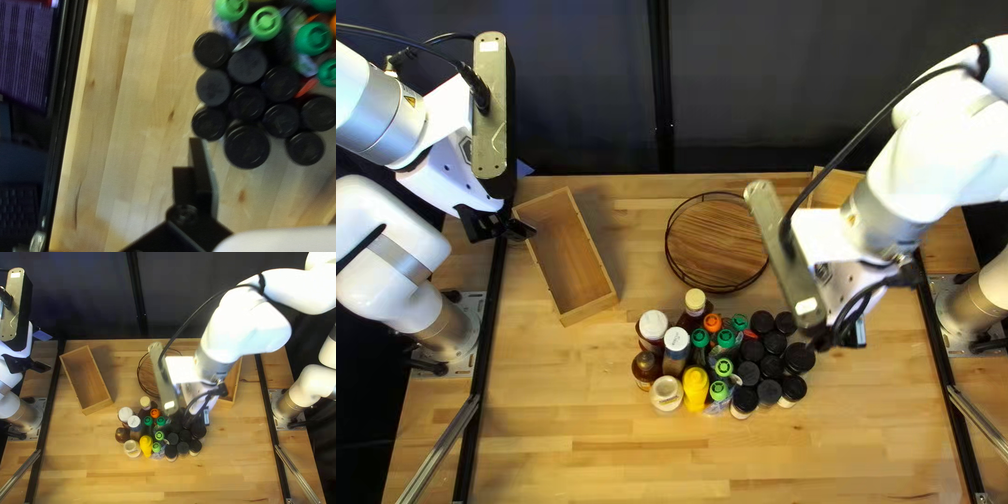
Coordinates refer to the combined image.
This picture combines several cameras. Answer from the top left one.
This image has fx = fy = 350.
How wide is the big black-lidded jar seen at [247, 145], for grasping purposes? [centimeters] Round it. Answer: Something like 6 cm.
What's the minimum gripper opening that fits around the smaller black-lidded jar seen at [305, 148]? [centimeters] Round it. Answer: About 4 cm.
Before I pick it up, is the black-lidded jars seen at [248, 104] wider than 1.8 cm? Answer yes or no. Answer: Yes.
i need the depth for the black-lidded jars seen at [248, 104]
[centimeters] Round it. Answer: I'd estimate 42 cm.
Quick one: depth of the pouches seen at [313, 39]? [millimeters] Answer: Around 351 mm.
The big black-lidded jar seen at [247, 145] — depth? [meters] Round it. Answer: Depth: 0.42 m.
